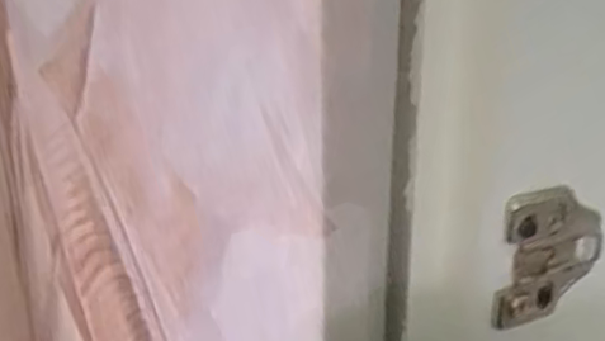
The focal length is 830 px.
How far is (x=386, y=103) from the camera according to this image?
27.6 centimetres

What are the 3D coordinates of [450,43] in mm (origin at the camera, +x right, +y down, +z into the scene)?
(50, -42, 282)

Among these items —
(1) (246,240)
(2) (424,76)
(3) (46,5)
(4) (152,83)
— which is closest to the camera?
(2) (424,76)

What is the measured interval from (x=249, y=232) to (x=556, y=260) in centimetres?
11.9

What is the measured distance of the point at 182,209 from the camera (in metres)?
0.379

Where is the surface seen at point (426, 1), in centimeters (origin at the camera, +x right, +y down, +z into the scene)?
(4.0, -5.3, 27.0)

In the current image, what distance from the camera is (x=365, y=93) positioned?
269 millimetres

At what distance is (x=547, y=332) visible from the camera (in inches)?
15.51

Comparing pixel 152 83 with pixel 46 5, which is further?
pixel 46 5

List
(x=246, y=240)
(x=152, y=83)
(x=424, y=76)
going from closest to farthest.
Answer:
(x=424, y=76), (x=246, y=240), (x=152, y=83)

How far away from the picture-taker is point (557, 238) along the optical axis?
0.303m

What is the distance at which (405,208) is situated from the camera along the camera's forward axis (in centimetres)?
29.4

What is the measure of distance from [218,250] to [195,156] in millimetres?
44

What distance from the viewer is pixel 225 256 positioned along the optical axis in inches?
14.01

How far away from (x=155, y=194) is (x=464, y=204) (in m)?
0.159

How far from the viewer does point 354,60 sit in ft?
0.859

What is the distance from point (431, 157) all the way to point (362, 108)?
0.129ft

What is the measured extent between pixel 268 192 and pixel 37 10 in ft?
1.354

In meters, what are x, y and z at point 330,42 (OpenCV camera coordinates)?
(0.009, -0.038, 0.253)

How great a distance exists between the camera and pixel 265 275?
0.326 m

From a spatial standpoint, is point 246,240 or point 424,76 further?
point 246,240

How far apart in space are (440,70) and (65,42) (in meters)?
0.290
